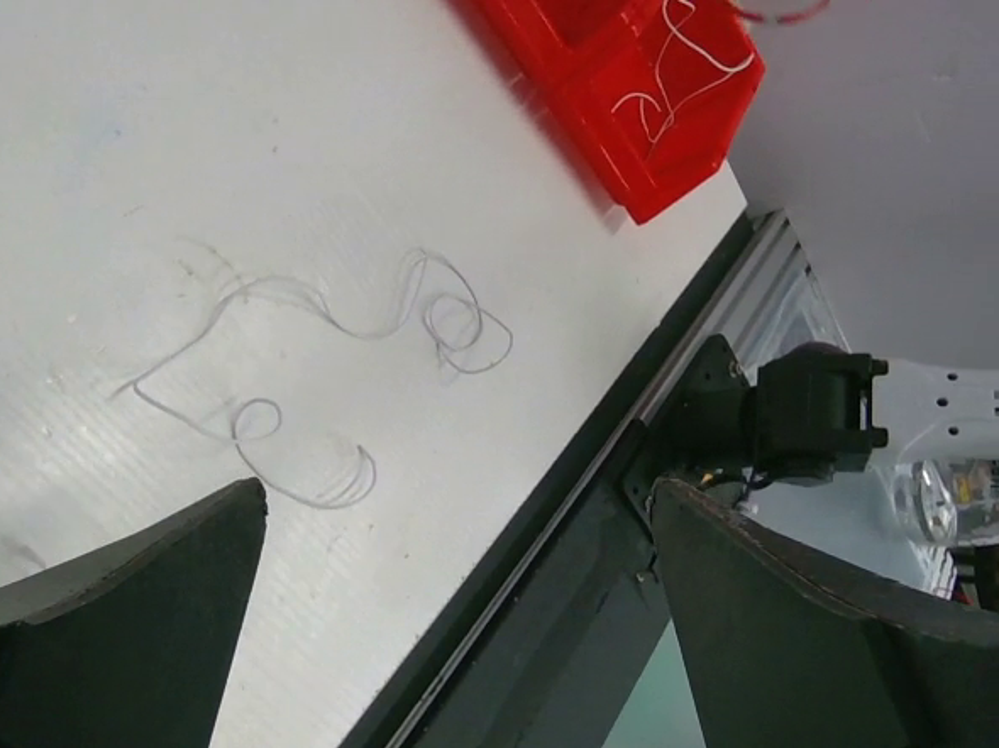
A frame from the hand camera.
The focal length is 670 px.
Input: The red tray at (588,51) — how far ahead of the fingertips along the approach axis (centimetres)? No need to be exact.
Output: 38cm
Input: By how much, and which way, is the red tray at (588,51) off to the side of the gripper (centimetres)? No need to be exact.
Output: Right by 8cm
